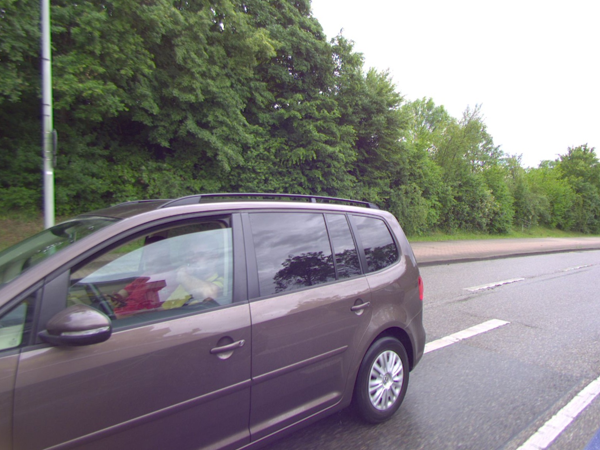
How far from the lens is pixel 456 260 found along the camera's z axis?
44.6 feet

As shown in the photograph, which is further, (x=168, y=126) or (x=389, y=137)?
(x=389, y=137)

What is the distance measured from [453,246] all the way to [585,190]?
3220 centimetres

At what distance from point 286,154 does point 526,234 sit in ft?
68.9

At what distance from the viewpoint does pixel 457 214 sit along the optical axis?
88.9 ft

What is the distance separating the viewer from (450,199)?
2486 centimetres

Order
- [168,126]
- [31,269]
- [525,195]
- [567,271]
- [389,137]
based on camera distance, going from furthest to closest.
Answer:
[525,195]
[389,137]
[168,126]
[567,271]
[31,269]

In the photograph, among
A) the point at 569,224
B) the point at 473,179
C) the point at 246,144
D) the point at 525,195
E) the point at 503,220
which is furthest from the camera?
the point at 569,224

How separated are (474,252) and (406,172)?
8.19 m

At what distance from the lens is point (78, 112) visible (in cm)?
1131

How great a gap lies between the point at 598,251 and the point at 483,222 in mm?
8541

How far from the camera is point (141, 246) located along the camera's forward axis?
200 cm

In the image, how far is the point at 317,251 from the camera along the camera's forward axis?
11.5 ft

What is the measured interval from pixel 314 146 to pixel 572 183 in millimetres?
34226

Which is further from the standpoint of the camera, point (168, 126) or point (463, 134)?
point (463, 134)

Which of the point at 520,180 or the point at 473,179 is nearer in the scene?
the point at 473,179

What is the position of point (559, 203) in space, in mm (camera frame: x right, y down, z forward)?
(25286, -2024, 37286)

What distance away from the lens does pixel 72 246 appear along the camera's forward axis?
292 cm

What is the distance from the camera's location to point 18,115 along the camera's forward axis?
1260 cm

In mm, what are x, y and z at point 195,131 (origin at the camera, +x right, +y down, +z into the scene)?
(-3850, -3340, 14558)

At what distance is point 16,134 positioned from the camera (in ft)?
42.3

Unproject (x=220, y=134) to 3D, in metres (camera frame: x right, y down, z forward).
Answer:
(-3.06, -3.35, 15.07)

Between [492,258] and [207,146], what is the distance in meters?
11.7
